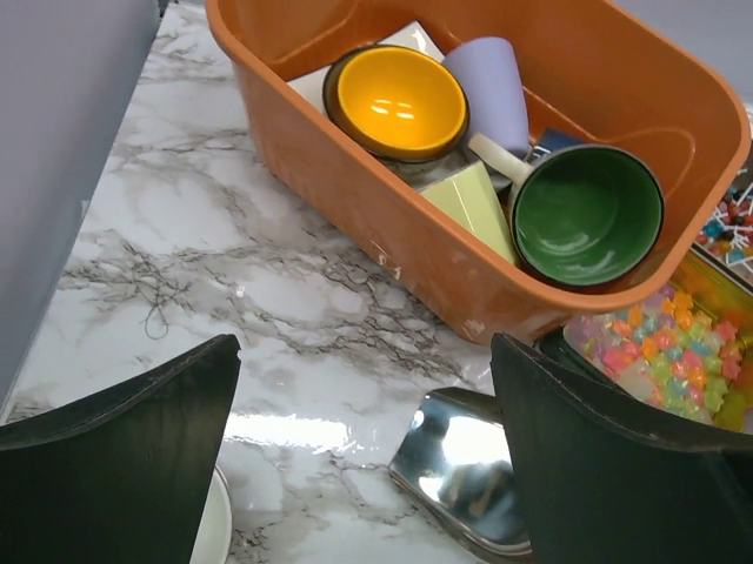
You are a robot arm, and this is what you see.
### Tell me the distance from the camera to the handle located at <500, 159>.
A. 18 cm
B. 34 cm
B

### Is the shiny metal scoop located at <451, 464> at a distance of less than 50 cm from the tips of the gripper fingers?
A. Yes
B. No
A

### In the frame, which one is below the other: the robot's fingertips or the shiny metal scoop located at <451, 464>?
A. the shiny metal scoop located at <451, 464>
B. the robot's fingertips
A

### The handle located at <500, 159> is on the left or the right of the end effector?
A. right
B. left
A

